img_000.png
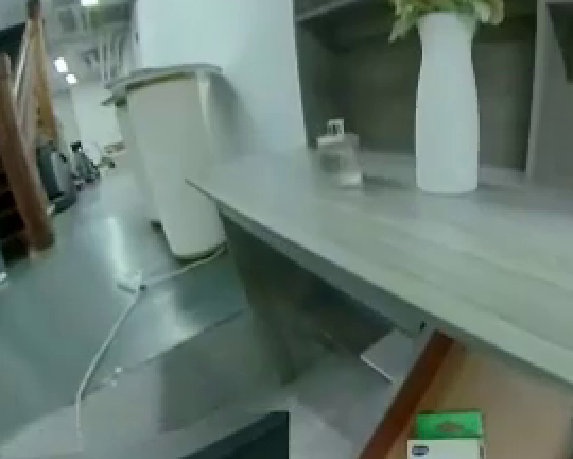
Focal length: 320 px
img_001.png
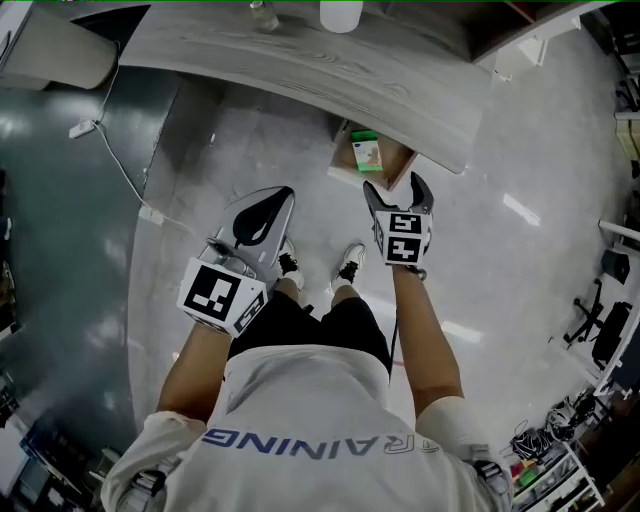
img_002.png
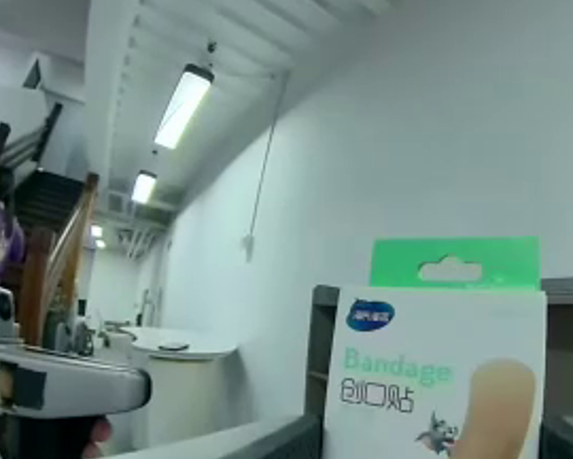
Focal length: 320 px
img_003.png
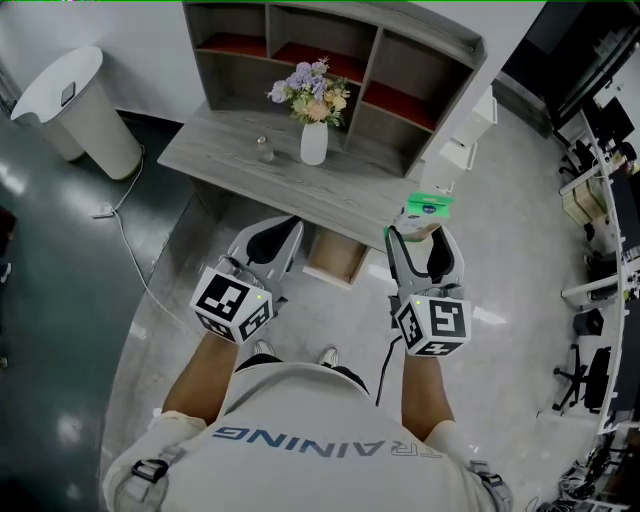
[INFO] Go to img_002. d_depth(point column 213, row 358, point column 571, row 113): 88.4 centimeters
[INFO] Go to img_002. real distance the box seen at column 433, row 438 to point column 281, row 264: 149.0 centimeters
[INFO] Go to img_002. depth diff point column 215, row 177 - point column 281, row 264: 168.4 centimeters
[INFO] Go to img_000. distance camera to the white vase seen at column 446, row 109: 36.3 centimeters
